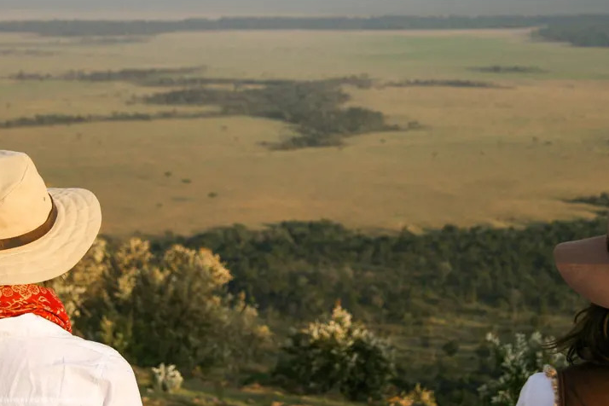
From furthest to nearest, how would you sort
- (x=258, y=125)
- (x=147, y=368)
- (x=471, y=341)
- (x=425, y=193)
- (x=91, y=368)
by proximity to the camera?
(x=258, y=125)
(x=425, y=193)
(x=471, y=341)
(x=147, y=368)
(x=91, y=368)

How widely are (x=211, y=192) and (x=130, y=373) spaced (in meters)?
30.7

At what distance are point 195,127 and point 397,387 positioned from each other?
26.9m

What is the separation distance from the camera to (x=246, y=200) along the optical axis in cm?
3205

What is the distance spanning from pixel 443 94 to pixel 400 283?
21026 mm

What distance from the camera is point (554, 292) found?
2261 centimetres

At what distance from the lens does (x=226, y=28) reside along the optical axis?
5368 cm

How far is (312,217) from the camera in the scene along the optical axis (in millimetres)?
30708

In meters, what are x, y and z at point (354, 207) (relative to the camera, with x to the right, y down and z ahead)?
(1.63, 0.15, 31.69)

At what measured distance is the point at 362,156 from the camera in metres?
36.5

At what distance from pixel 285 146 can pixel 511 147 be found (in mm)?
8588

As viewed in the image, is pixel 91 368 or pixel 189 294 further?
pixel 189 294

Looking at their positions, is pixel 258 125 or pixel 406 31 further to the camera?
pixel 406 31

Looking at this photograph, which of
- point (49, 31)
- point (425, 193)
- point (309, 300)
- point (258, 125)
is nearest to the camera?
point (309, 300)

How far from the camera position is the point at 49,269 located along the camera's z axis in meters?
2.06

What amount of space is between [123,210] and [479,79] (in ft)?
72.1

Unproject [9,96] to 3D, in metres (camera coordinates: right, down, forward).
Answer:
(-12.46, -4.49, 40.89)

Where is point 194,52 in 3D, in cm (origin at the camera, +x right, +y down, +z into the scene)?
(-567, -779, 4992)

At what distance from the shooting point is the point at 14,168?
211cm

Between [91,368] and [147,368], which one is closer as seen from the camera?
[91,368]

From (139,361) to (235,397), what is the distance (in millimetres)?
3287

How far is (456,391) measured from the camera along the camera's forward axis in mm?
13047

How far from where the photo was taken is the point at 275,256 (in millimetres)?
26725
